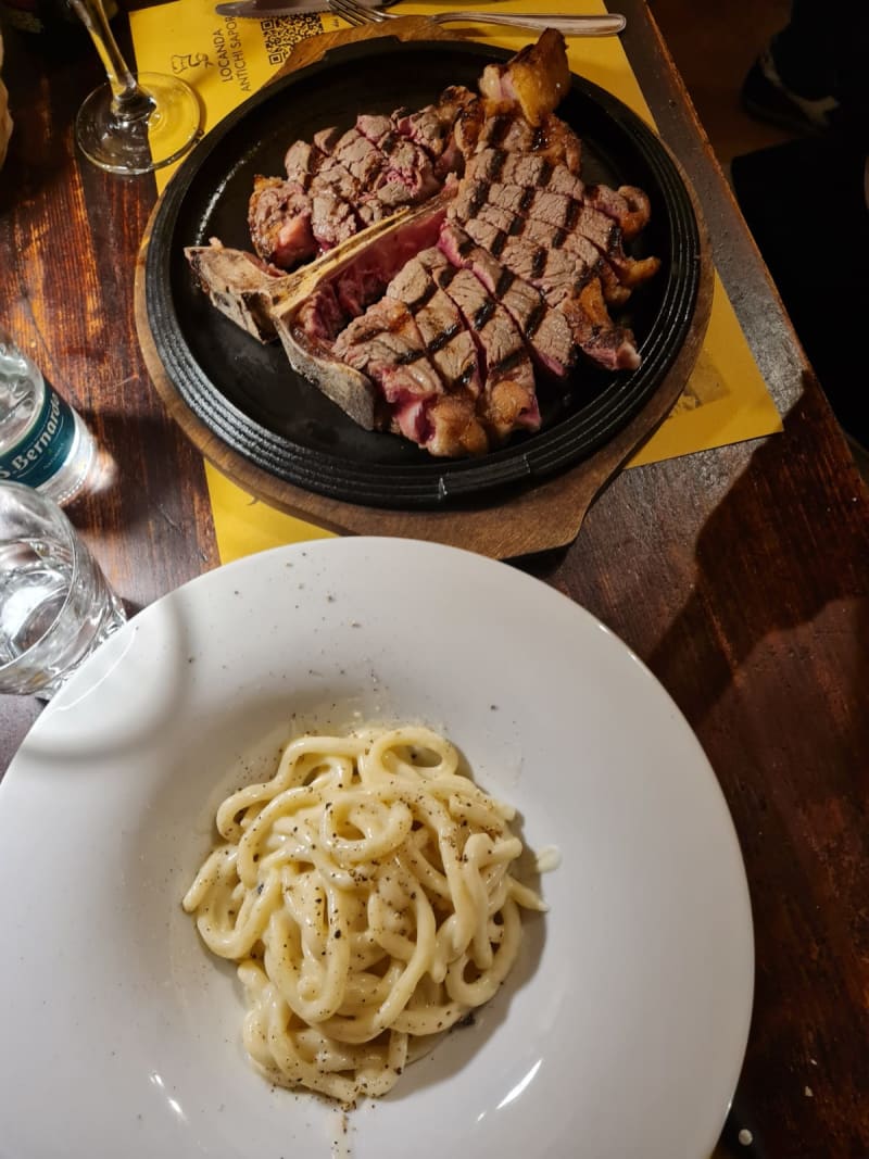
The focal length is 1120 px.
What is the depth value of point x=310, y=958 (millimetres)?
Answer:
450 millimeters
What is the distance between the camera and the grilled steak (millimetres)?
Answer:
598 millimeters
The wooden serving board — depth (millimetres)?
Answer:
548 millimeters
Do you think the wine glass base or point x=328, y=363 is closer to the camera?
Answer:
point x=328, y=363
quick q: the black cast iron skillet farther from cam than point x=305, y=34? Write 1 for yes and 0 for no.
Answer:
0
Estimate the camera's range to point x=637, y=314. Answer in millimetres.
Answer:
597 millimeters
